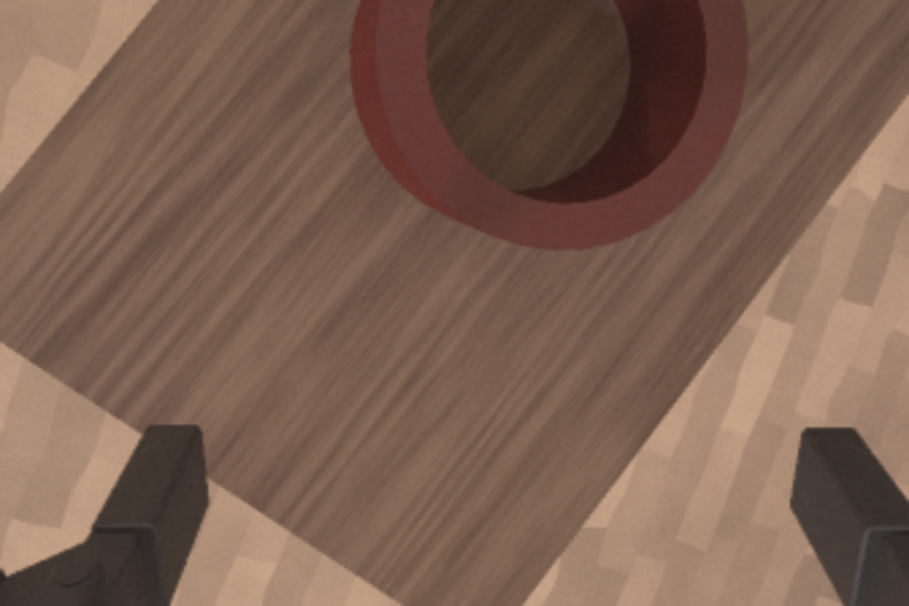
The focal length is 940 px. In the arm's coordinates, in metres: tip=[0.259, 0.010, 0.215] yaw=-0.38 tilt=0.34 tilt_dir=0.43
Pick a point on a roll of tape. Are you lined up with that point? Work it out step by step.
Roll of tape: pixel (656, 9)
Going straight down, the gripper lands at: (390, 331)
Gap right in the picture: about 0.073 m
Gap up in the picture: about 0.096 m
Picture right, in the arm's axes = (cos(yaw), sin(yaw)) = (cos(-0.38), sin(-0.38)) = (0.929, -0.371)
Picture up, in the arm's axes = (-sin(yaw), cos(yaw)) = (0.371, 0.929)
Move = gap right * picture right + gap up * picture up = 0.073 * (0.929, -0.371) + 0.096 * (0.371, 0.929) = (0.103, 0.062) m
Target = tip + move = (0.259, 0.010) + (0.103, 0.062) = (0.362, 0.072) m
Distance to move = sqrt(0.103^2 + 0.062^2) = 0.120 m
Lined up (within 0.02 m)? 0.120 >= 0.02, so no
